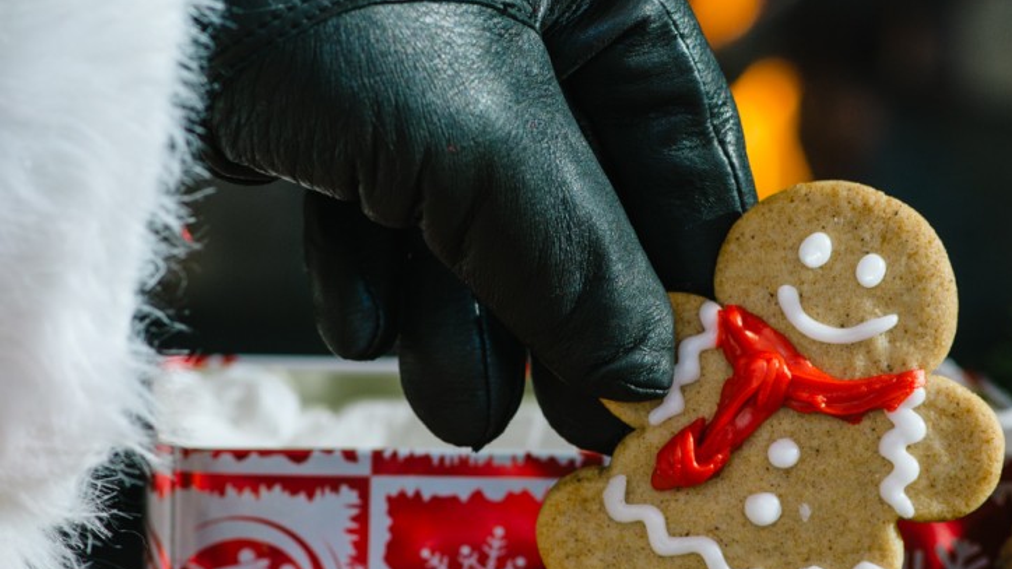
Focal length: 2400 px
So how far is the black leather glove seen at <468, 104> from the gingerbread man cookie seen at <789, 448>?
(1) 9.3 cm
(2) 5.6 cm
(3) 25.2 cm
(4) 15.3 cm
(1) 9.3 cm
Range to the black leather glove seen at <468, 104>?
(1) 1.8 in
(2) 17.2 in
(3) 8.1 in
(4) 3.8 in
(2) 17.2 in
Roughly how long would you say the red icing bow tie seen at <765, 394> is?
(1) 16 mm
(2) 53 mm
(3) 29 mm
(2) 53 mm
